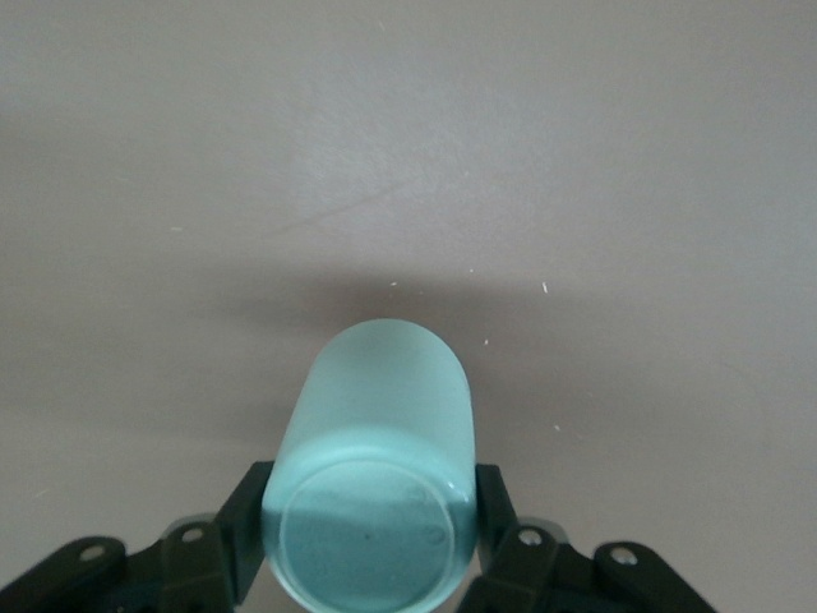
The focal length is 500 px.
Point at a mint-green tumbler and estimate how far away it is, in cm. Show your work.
Location: (370, 511)
Endpoints: (275, 466), (474, 466)
Span in the image = 474 - 275 = 199 px
Actual span ≈ 5.3 cm
Depth = focal length · actual span / span in the image = 500 · 5.3 / 199 = 13.3 cm
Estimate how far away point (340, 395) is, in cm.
14.5
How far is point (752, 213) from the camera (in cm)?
25.7
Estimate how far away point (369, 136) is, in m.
0.25
